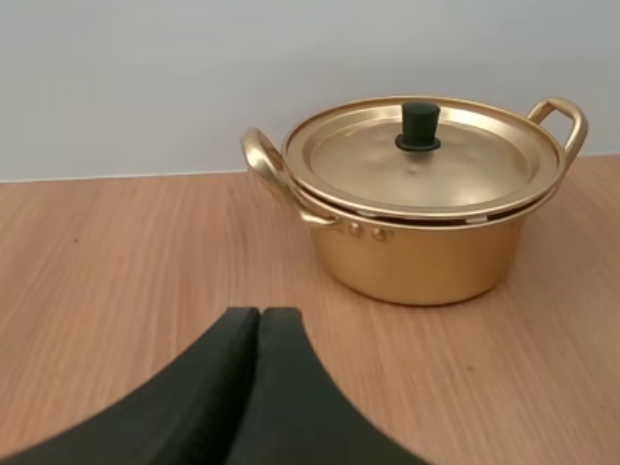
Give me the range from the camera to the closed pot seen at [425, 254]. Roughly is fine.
32cm
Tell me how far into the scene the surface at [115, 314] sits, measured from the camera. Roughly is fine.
36cm
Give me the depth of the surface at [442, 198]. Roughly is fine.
32cm
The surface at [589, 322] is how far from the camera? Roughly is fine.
34cm
